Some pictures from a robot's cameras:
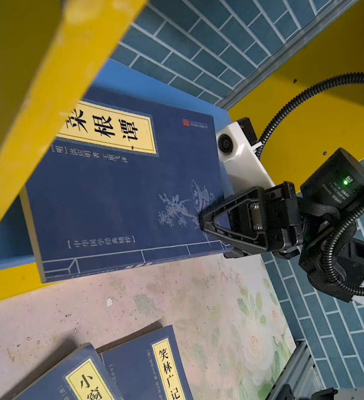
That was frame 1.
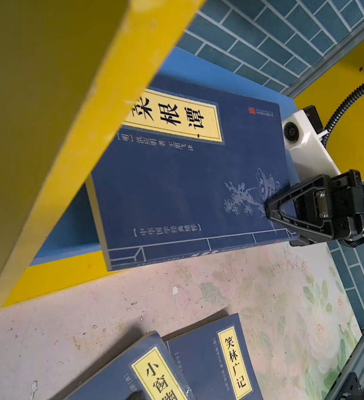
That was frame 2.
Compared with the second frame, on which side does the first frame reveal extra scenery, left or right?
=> right
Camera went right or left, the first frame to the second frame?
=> left
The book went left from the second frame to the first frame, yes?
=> yes
